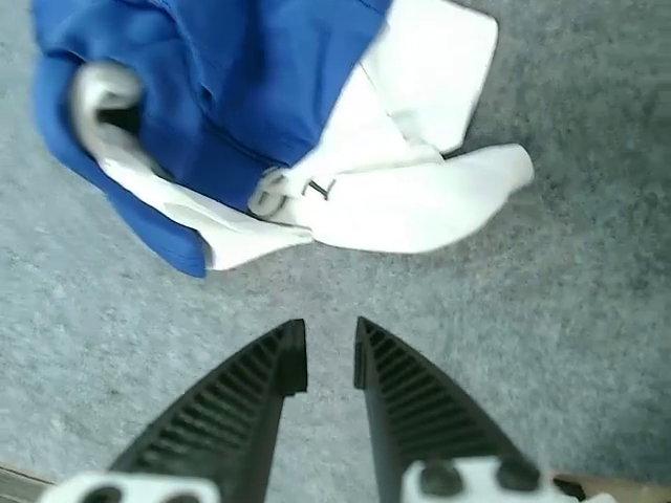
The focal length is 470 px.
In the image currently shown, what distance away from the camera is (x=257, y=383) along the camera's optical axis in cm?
10.4

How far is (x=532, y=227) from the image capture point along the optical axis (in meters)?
0.250

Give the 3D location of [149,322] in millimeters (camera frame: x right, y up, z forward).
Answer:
(-122, -46, 315)

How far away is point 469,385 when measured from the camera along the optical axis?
0.865ft

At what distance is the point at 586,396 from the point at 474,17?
0.673 feet

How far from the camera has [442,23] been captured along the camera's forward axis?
0.817 ft

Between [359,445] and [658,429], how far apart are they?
6.22 inches

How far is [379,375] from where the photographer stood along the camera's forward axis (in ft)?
0.353

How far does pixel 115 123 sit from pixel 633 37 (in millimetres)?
252

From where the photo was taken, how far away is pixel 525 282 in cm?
25.2

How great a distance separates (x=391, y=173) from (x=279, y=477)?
20.1 centimetres

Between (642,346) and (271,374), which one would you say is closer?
(271,374)

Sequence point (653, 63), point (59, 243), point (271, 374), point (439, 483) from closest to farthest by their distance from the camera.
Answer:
point (439, 483) < point (271, 374) < point (653, 63) < point (59, 243)

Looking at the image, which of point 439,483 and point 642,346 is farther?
point 642,346

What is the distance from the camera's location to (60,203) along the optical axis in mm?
330

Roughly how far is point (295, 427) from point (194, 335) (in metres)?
0.087

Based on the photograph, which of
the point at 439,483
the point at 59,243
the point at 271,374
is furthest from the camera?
the point at 59,243

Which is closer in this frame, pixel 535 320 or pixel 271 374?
pixel 271 374

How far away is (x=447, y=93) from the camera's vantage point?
0.250 metres

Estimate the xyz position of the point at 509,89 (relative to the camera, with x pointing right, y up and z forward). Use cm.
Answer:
(9.2, 8.5, 24.9)

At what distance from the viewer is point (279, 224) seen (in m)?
0.266

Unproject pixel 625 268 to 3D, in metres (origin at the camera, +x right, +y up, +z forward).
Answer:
(0.147, -0.008, 0.240)

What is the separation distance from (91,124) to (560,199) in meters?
0.222
